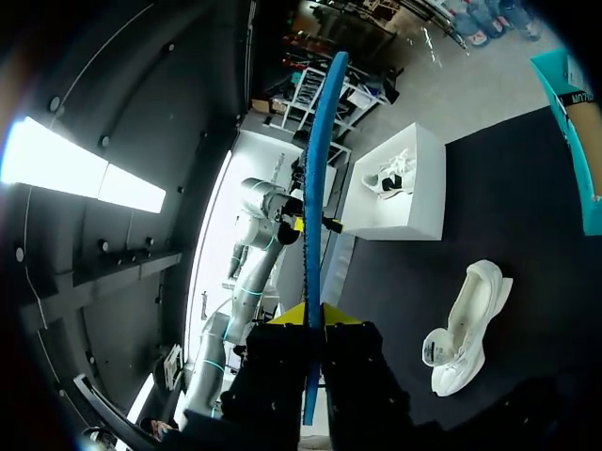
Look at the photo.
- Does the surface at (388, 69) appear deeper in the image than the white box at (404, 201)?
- Yes
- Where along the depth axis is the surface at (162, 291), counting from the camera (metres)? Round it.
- 3.76m
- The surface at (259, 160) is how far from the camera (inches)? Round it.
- 176in
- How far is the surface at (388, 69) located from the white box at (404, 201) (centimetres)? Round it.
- 334cm
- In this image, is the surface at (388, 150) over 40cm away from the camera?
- Yes
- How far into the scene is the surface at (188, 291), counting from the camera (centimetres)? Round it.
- 397cm
